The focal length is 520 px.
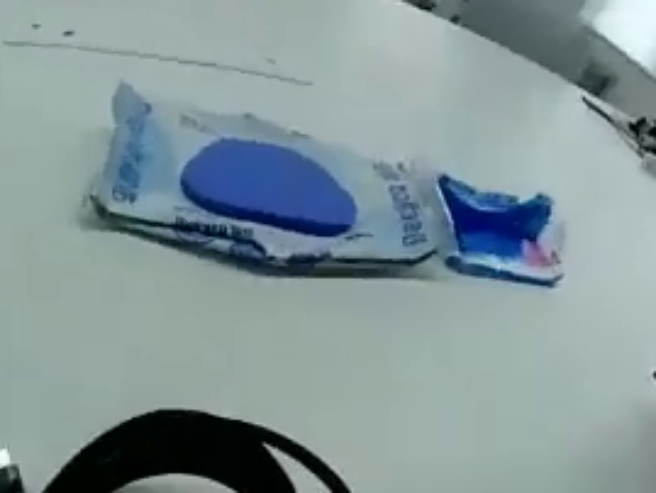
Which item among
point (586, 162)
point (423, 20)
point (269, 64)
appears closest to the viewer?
point (269, 64)

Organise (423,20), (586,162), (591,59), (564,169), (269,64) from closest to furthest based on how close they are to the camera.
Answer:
(269,64) < (564,169) < (586,162) < (423,20) < (591,59)

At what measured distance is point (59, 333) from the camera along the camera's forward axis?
0.19 metres

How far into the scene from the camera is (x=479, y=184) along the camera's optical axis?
477mm

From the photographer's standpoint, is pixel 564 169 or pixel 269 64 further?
pixel 564 169

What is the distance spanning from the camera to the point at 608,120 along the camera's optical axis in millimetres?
1221

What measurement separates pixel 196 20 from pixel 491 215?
0.36 metres

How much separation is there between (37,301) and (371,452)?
0.539 feet

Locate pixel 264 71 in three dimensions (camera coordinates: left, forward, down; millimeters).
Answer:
(57, 462, -164)

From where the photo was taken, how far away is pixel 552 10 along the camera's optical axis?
8.340 feet

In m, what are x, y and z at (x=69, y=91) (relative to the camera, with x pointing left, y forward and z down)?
(0.183, 0.326, -0.116)

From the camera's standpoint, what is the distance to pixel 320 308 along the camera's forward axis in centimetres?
27.0

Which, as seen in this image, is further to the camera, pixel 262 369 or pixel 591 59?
pixel 591 59

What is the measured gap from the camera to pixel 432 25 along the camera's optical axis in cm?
100.9

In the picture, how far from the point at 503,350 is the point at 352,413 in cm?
13.0

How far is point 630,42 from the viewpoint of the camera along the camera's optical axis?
2125 millimetres

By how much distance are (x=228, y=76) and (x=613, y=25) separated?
8.490 ft

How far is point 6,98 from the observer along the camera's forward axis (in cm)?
29.3

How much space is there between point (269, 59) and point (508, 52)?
953mm

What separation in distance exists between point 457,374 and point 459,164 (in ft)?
0.88

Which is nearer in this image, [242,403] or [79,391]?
[79,391]

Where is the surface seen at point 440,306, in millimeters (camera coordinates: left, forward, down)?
(-70, 314, 36)

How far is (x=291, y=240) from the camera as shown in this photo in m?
0.29
